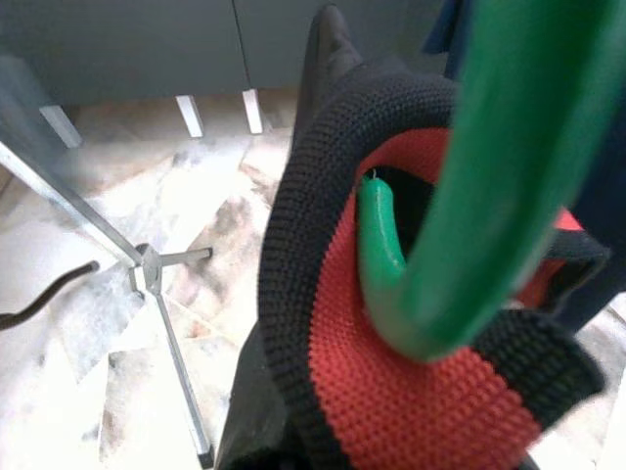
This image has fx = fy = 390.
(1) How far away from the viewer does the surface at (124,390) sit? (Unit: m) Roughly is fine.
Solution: approx. 0.77 meters
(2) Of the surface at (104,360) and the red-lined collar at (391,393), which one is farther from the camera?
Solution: the surface at (104,360)
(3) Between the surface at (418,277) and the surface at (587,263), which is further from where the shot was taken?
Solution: the surface at (587,263)
